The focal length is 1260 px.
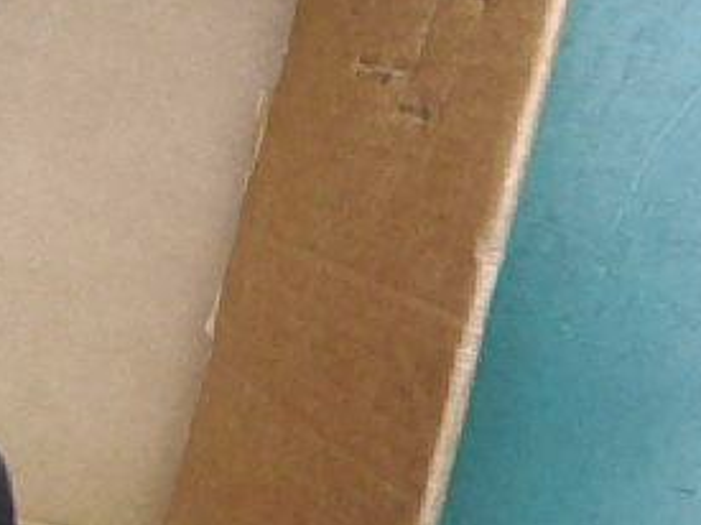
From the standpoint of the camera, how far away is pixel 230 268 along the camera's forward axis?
12.05 inches

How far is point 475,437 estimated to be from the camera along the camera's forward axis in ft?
1.007

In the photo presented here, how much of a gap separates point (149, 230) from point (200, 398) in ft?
0.140

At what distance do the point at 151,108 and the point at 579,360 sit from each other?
12.1cm

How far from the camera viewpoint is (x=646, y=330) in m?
0.302

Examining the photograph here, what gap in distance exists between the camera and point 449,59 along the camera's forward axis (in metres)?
0.221

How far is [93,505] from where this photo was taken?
315 millimetres

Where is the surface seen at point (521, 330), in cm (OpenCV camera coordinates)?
(4.2, 1.7, 30.5)

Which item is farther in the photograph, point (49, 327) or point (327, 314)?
point (49, 327)

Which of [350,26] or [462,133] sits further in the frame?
[350,26]

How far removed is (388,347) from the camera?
21.8 centimetres

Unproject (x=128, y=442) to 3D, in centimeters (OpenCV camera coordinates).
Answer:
(-5.3, 4.3, 31.4)

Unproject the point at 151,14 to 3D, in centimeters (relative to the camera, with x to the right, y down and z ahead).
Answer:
(-4.8, -6.1, 31.2)

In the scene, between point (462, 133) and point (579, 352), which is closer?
point (462, 133)

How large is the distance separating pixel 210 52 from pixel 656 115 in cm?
11.0

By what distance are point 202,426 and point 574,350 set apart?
0.090m

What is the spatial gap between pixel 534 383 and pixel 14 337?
0.126 m

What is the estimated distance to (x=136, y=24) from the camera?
12.30 inches

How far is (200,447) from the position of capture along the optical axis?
297 mm

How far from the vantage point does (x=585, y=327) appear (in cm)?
30.4

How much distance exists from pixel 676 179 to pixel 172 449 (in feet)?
0.455
